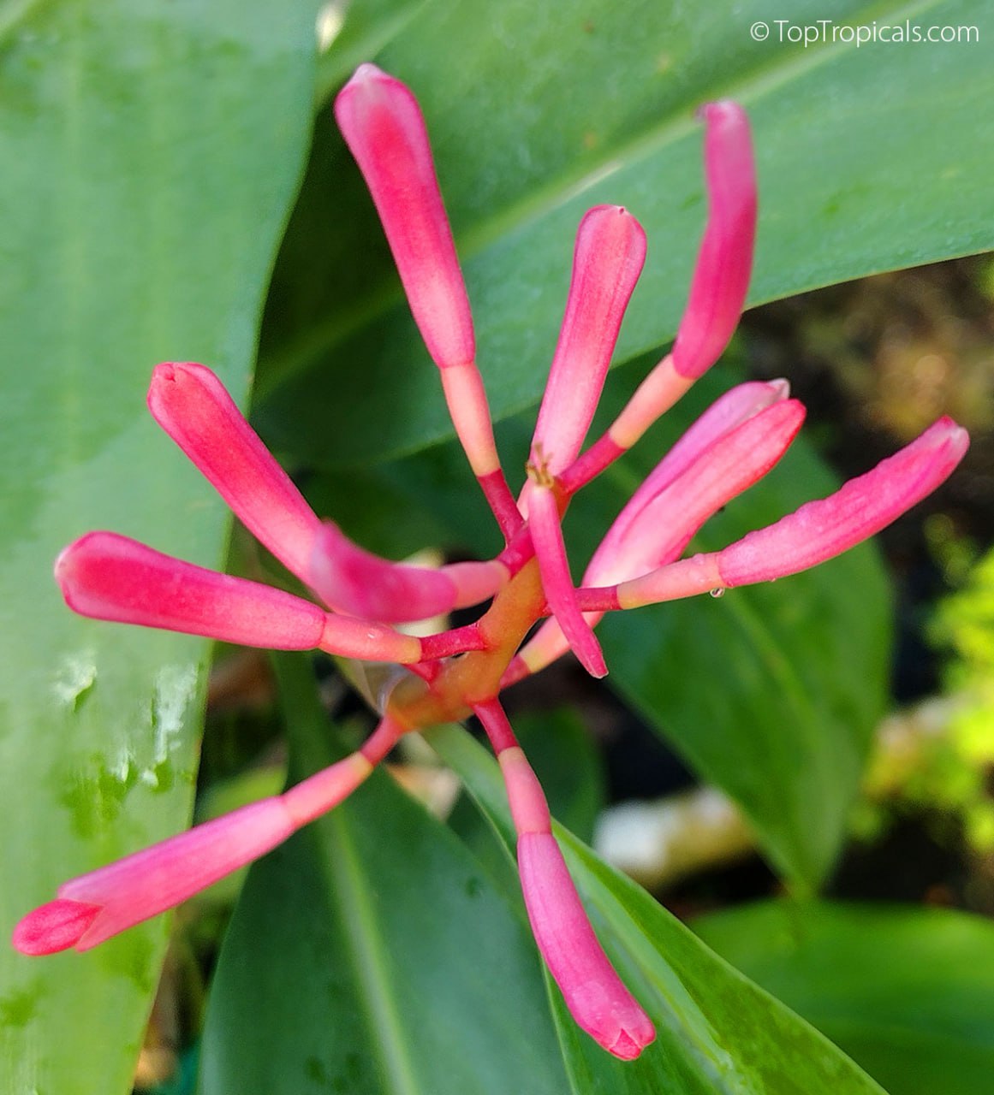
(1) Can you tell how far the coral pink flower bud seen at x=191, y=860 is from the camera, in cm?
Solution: I'd estimate 15.5 centimeters.
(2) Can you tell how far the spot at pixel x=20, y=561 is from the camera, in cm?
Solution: I'd estimate 17.5 centimeters.
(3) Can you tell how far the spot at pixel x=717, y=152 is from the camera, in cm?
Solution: I'd estimate 12.7 centimeters.
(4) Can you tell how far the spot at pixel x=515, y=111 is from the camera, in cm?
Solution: I'd estimate 21.0 centimeters.
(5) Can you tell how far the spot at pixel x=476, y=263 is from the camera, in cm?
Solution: I'd estimate 21.9 centimeters.
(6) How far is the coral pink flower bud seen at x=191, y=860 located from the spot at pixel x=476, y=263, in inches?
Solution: 4.3 inches or so.
